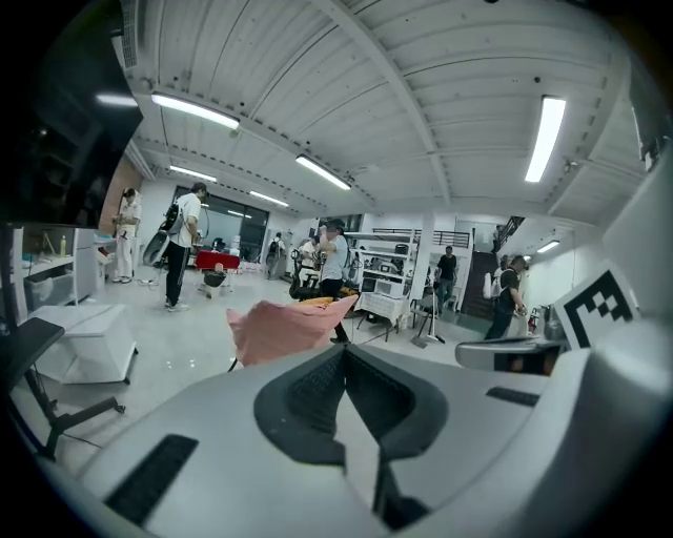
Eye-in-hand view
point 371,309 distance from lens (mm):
2378
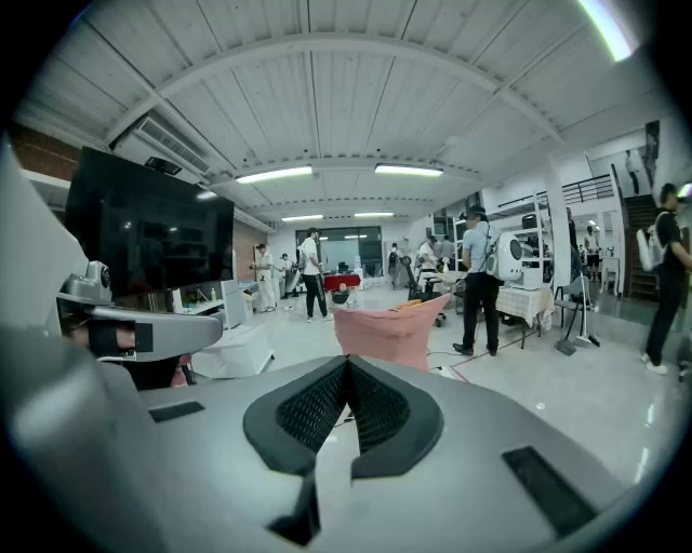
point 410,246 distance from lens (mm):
5659
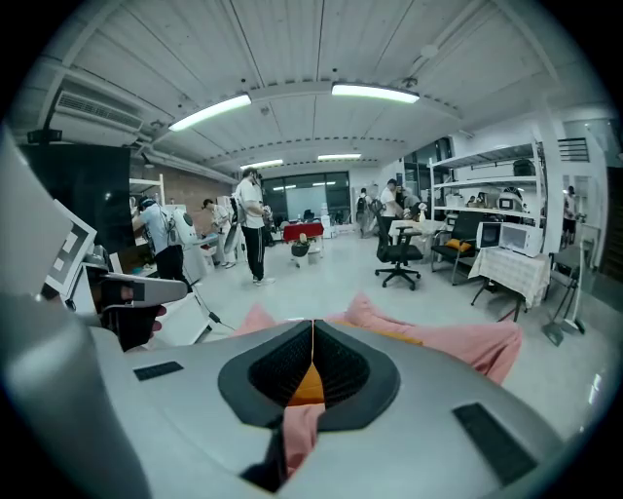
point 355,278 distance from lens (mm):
2125
